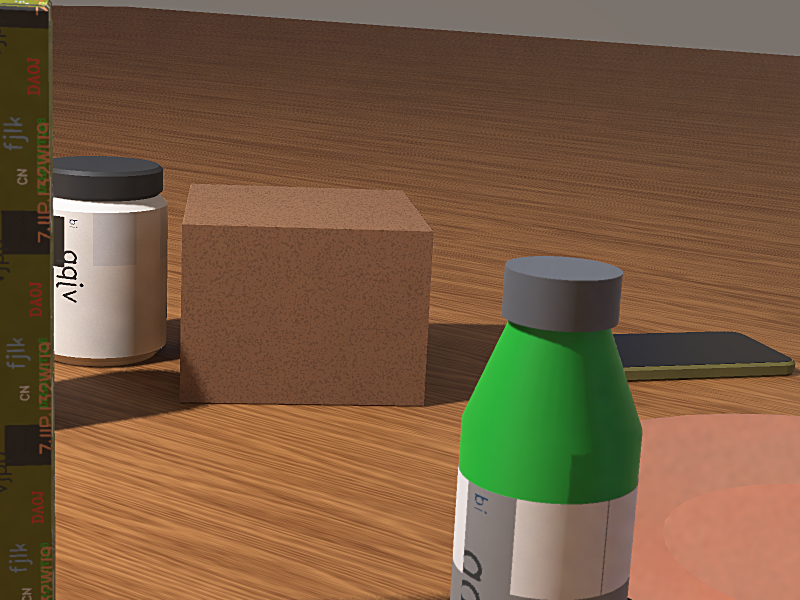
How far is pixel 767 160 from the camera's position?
178.1 centimetres

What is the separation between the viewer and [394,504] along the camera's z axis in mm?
561

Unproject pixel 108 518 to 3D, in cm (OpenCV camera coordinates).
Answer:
(-11.1, 8.3, 53.2)

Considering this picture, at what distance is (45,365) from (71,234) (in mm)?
372

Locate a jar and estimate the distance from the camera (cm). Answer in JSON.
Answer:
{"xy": [109, 260], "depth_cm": 71.3}

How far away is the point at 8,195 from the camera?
33.7 centimetres

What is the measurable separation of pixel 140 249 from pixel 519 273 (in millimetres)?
407

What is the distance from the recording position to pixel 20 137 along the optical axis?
1.097ft

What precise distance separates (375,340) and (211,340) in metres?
0.08

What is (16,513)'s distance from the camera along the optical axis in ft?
1.17

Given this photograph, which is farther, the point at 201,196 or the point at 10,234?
the point at 201,196

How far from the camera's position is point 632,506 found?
0.36m

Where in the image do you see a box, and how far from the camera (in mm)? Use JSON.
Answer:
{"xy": [303, 297], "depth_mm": 670}

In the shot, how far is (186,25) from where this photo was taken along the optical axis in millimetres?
4822

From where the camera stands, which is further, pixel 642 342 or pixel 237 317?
pixel 642 342

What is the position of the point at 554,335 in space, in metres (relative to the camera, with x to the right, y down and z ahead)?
(0.038, 0.009, 0.348)

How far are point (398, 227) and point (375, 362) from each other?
67mm

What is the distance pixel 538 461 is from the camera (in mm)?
345

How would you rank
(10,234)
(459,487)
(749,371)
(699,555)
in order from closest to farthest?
(10,234)
(459,487)
(699,555)
(749,371)
